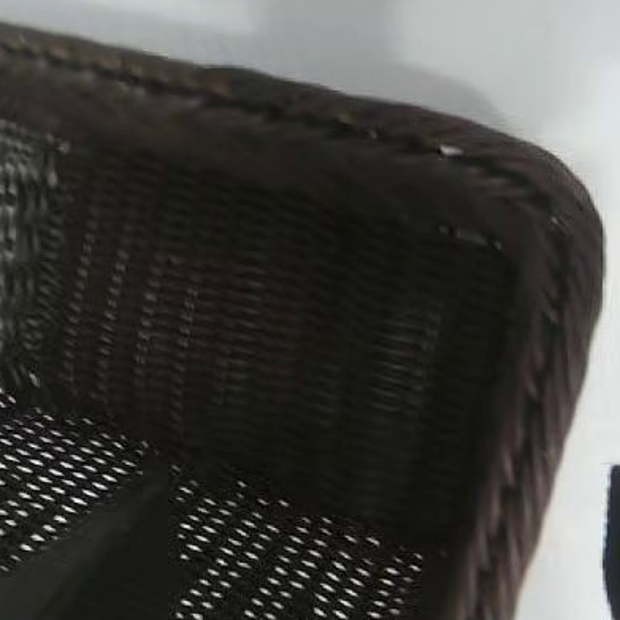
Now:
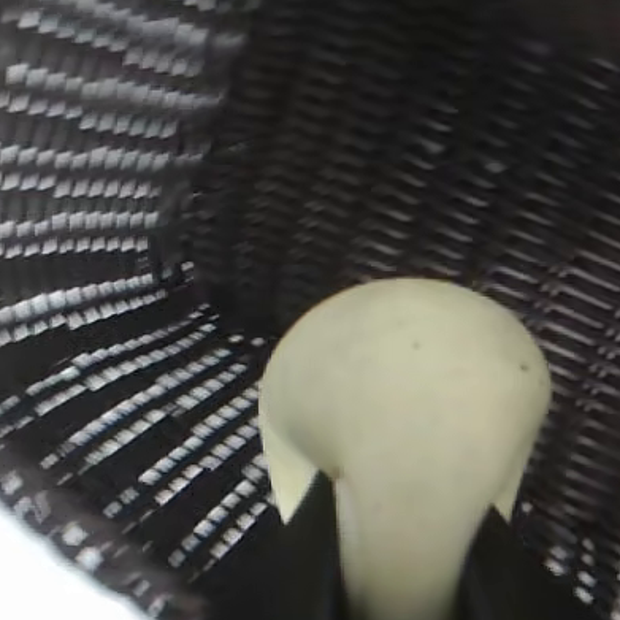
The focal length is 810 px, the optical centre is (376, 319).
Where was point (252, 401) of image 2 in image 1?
[74, 464]
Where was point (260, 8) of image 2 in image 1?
[55, 186]
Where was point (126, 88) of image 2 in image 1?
out of view
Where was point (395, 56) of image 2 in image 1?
[142, 203]
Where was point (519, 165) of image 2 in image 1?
[232, 262]
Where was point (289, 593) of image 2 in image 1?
on the gripper
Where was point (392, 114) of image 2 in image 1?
[147, 242]
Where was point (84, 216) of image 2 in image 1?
out of view
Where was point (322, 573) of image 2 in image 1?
on the gripper
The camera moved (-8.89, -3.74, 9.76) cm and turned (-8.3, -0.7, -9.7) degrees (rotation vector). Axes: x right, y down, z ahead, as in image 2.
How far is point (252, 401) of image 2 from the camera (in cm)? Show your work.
Same point in image 1: (74, 464)
Lens distortion: small
Corrected for the turn = (74, 464) rotated by (8.3, 0.7, 9.7) degrees = (78, 294)
Parallax in x = 78 − 252 = -174 px
Pixels from centre = 78 − 376 = -298 px
Depth = (focal length × move right − pixels from centre × move ahead) ÷ parallax = (810 × (-8.89) − (-298) × 9.76) ÷ (-174) = (-7200.9 − (-2908.48)) ÷ (-174) = -4292.42 ÷ (-174) = 24.7 cm
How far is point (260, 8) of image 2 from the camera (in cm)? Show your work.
Same point in image 1: (55, 186)
Lens distortion: small
Corrected for the turn = (55, 186) rotated by (8.3, 0.7, 9.7) degrees = (92, 9)
Parallax in x = 92 − 260 = -168 px
Pixels from centre = 92 − 376 = -284 px
Depth = (focal length × move right − pixels from centre × move ahead) ÷ parallax = (810 × (-8.89) − (-284) × 9.76) ÷ (-168) = (-7200.9 − (-2771.84)) ÷ (-168) = -4429.06 ÷ (-168) = 26.4 cm
